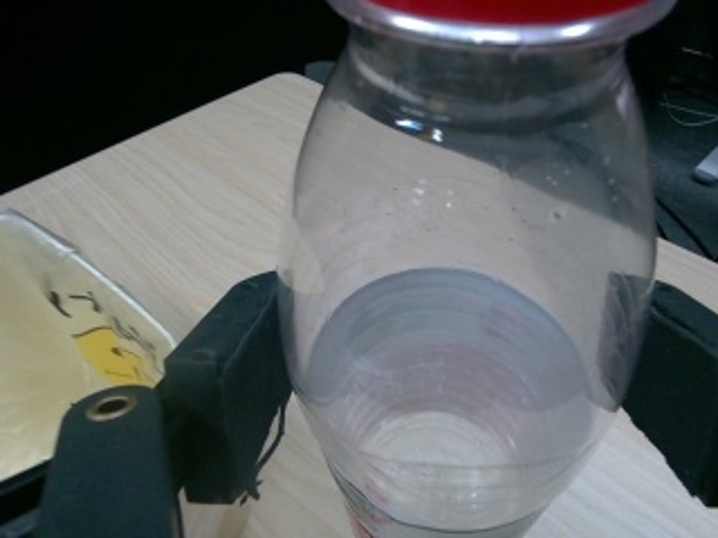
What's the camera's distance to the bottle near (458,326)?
approx. 64 millimeters

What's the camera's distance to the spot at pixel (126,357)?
approx. 260 millimeters

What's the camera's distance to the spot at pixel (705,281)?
approx. 368 millimeters

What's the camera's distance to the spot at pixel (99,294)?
approx. 224 millimeters

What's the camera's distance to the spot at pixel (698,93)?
approx. 1754 millimeters

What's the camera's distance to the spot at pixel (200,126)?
approx. 571 millimeters

